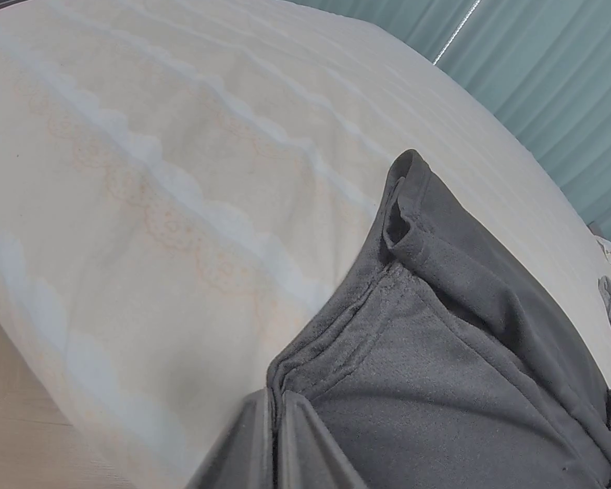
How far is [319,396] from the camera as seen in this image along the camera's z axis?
0.294 ft

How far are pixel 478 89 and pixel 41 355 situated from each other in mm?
1774

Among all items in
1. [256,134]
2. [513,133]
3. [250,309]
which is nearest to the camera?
[250,309]

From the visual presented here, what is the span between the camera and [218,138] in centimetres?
13.7

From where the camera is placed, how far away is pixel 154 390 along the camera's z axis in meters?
0.069

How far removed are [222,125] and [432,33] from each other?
163.5 cm

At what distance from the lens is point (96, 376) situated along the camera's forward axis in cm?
6.4

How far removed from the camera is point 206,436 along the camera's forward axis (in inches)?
2.69

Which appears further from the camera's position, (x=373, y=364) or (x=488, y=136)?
(x=488, y=136)

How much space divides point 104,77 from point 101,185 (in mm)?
96

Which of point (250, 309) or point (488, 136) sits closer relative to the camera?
point (250, 309)

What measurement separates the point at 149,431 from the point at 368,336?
0.088 m

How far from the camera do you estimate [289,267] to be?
112 millimetres

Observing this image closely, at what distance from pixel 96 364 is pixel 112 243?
4.3 cm

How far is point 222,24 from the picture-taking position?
0.822 feet

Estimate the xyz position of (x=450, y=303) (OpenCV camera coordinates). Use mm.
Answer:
(78, 31, 134)

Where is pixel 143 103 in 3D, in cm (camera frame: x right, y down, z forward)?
(-8.9, -8.1, 12.6)

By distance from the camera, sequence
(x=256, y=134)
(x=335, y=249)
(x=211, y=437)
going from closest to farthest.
(x=211, y=437), (x=335, y=249), (x=256, y=134)

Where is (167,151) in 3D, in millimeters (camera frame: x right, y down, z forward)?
(-65, -46, 117)

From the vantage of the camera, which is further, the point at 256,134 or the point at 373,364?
the point at 256,134

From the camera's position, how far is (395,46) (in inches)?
30.51

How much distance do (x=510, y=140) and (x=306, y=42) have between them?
2.759 ft

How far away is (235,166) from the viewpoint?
132 mm
